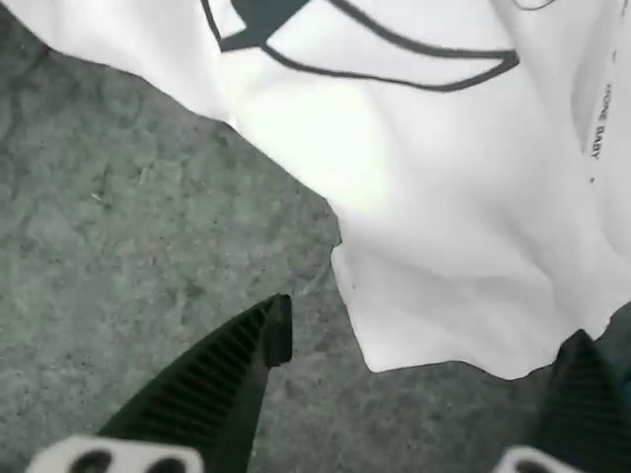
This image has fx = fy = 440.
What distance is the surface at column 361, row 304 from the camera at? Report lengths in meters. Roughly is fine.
0.17
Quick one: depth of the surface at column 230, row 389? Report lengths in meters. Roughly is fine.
0.09
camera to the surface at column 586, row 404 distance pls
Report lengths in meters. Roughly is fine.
0.08
